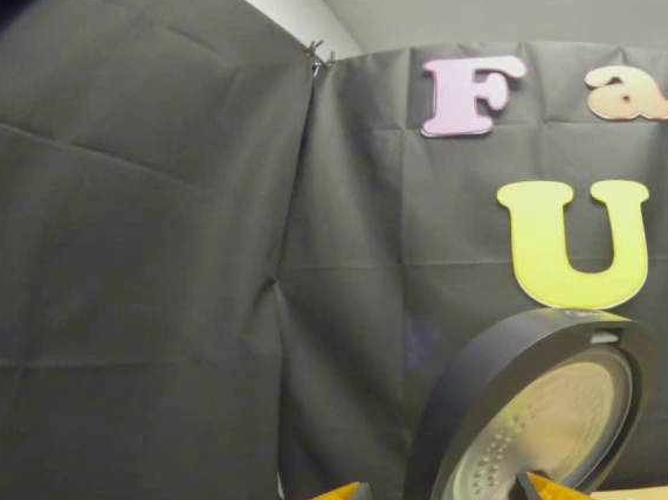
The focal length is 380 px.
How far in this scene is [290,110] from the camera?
1.127 meters

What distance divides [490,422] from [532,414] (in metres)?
0.043

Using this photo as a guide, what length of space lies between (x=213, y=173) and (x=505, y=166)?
698 mm

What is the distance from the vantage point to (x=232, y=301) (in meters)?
0.819

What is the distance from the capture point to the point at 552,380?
20.9 centimetres

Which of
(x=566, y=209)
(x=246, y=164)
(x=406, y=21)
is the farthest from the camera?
(x=406, y=21)

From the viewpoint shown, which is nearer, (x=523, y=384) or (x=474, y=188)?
(x=523, y=384)

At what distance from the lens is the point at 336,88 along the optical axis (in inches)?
46.92

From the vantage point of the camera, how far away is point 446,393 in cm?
20.0

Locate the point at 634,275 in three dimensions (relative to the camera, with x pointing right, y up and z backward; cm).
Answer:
(61.0, -4.0, -58.6)

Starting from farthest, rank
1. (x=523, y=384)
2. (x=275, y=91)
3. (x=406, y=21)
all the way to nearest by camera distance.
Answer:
(x=406, y=21) → (x=275, y=91) → (x=523, y=384)

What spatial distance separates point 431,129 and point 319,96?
46.1 cm

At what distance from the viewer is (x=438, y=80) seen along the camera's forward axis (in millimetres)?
1030

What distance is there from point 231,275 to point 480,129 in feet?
2.445

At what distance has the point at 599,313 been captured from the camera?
8.18 inches

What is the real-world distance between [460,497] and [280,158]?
100.8 centimetres

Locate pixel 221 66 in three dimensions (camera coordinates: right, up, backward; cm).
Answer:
(-35.5, 58.6, -91.0)

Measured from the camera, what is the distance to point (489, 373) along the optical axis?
182mm

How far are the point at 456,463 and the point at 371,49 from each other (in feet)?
12.980

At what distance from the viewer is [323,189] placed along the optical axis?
1001 millimetres

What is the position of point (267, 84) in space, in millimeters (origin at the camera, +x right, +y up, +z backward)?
(-241, 582, -1060)

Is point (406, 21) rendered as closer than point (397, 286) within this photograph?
No

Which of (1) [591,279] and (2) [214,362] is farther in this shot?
(2) [214,362]
